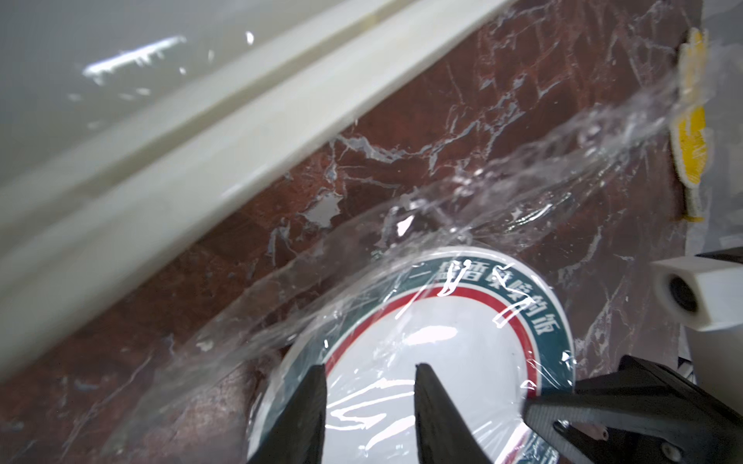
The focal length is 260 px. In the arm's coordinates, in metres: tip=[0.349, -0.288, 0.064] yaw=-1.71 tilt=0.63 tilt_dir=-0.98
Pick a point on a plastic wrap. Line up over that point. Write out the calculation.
Plastic wrap: pixel (522, 180)
Where the gripper would land: (339, 342)
Offset right in the picture ≈ 0.162 m
Offset up in the picture ≈ 0.080 m
Picture right, in the arm's axes = (cos(yaw), sin(yaw)) = (cos(-1.71), sin(-1.71)) = (-0.139, -0.990)
Picture up, in the arm's axes = (-sin(yaw), cos(yaw)) = (0.990, -0.139)
Move = offset right * picture right + offset up * picture up = 0.162 * (-0.139, -0.990) + 0.080 * (0.990, -0.139) = (0.057, -0.171) m
New position = tip + move = (0.349, -0.288) + (0.057, -0.171) = (0.406, -0.459) m
Distance to move = sqrt(0.057^2 + (-0.171)^2) = 0.180 m
Lined up to begin with (within 0.02 m)? 0.180 >= 0.02, so no
